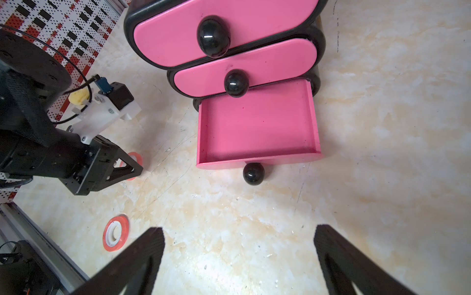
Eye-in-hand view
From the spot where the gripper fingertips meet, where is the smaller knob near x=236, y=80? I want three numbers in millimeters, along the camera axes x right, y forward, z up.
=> (-1, 99, 122)
